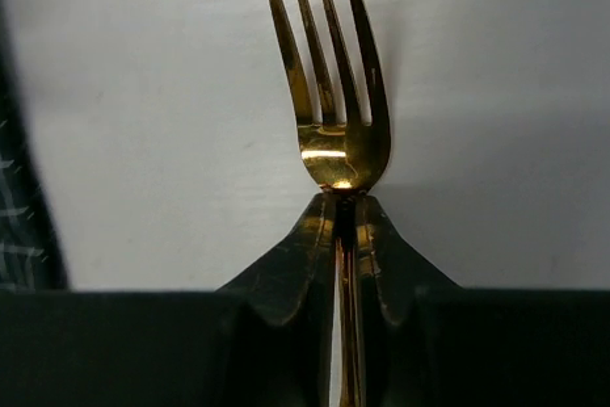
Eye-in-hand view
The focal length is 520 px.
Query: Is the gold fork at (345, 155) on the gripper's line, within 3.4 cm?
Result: yes
